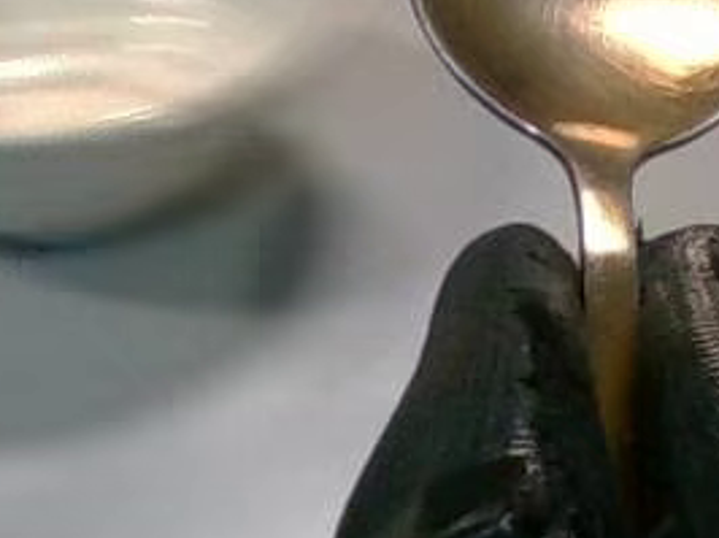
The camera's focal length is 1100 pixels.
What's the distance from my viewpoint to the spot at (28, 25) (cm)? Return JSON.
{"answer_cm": 37.9}
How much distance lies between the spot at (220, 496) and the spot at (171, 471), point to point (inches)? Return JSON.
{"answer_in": 0.6}
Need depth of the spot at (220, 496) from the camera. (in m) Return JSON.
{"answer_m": 0.268}
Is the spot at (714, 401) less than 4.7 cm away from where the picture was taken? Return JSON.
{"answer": false}
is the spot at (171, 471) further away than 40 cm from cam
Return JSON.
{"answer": false}
